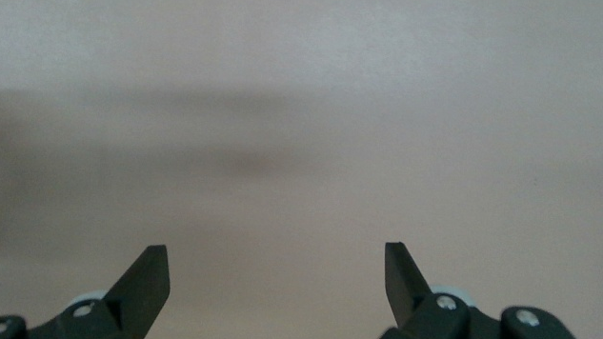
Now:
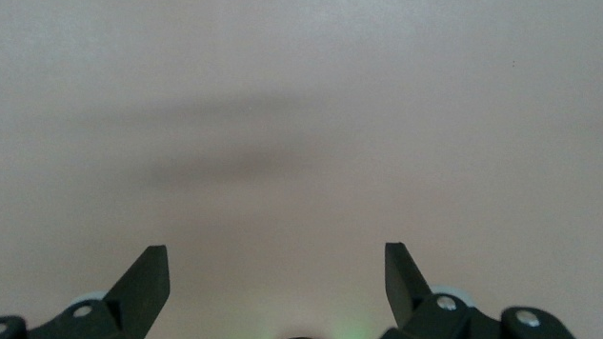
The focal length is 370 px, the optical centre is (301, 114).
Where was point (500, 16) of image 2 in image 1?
[524, 132]
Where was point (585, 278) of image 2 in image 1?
out of view
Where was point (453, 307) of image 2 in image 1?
on the gripper
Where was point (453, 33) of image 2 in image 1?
[472, 143]
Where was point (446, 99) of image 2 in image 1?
[455, 212]
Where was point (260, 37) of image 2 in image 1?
[260, 118]
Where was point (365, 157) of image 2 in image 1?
[357, 264]
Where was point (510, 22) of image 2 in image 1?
[534, 139]
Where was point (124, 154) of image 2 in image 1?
[87, 224]
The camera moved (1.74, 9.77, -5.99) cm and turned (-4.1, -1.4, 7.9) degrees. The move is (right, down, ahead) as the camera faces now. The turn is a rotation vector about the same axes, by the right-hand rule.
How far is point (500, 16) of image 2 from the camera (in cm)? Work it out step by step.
Match in image 1: (524, 132)
Lens distortion: small
Corrected for the turn = (524, 132) rotated by (4.1, 1.4, -7.9) degrees = (535, 74)
Disparity in y = 74 - 16 = 58 px
Pixels from centre = 74 - 114 = -40 px
Depth = (focal length * move down - pixels from centre * move ahead) / disparity = (370 * 9.77 - (-40) * (-5.99)) / 58 = (3614.9 - 239.6) / 58 = 3375.3 / 58 = 58.2 cm
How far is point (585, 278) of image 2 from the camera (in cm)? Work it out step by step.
Match in image 1: out of view, so can't triangulate
Depth by eye ~ 65.4 cm
